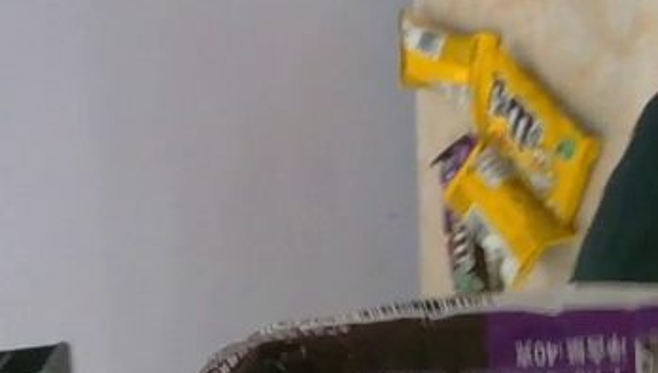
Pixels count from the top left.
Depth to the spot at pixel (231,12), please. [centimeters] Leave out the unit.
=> 75.4
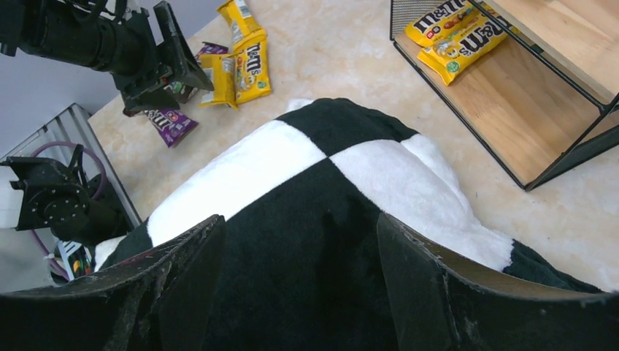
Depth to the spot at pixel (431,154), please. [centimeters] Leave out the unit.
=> 32.3
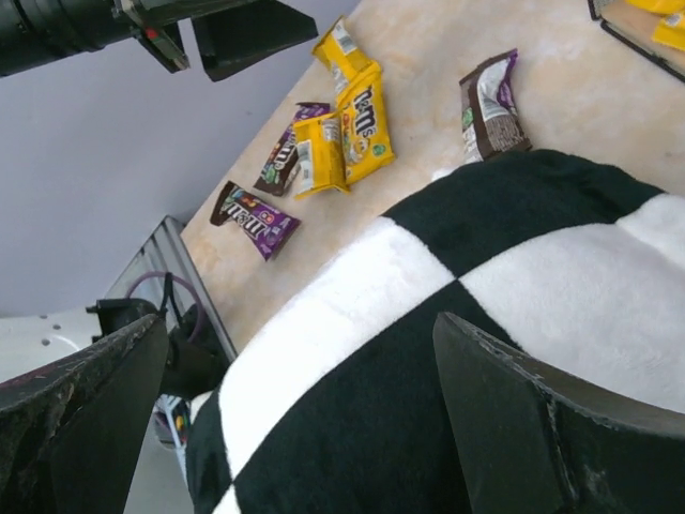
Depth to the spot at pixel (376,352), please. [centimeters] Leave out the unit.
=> 22.5
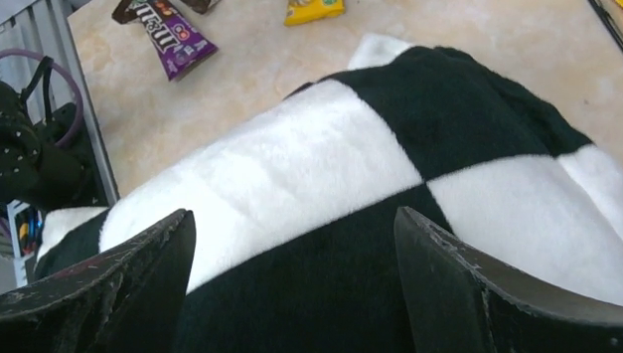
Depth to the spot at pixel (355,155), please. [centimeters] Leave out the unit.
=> 20.6
